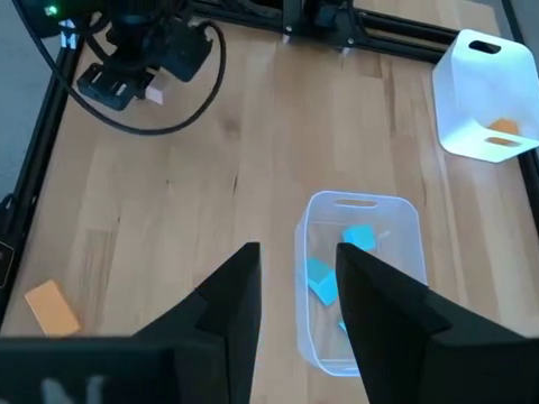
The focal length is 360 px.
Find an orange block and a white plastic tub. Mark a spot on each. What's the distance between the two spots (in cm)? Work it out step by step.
Orange block: at (56, 319), depth ≈ 37.9 cm
White plastic tub: at (485, 79), depth ≈ 65.2 cm
Gap across the image ≈ 71.1 cm
Depth gap = 65.2 - 37.9 = 27.3 cm
Distance = sqrt(gap across the image^2 + depth gap^2) = sqrt(71.1^2 + 27.3^2) = 76.2 cm
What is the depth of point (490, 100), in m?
0.646
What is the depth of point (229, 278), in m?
0.079
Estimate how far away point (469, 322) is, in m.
0.061
